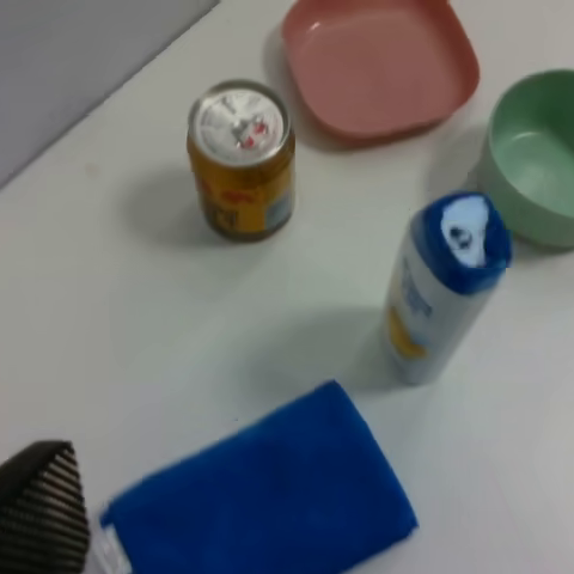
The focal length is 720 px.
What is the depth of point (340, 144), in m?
0.537
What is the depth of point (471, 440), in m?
0.445
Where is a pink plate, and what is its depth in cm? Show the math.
Location: (380, 62)
Endpoints: (289, 72), (478, 72)
Apparent span = 478 - 289 = 189 px
Physical span ≈ 14.4 cm
Depth = focal length × physical span / apparent span = 720 × 14.4 / 189 = 54.9 cm
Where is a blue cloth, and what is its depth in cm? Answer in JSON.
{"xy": [268, 490], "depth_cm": 38.5}
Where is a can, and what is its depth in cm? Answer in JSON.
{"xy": [240, 162], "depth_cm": 40.6}
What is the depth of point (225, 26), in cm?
57.8
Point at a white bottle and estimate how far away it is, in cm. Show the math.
Location: (445, 293)
Endpoints: (397, 257), (481, 310)
Apparent span = √((481 - 397)² + (310 - 257)²) = 99 px
Physical span ≈ 4.7 cm
Depth = focal length × physical span / apparent span = 720 × 4.7 / 99 = 34.2 cm
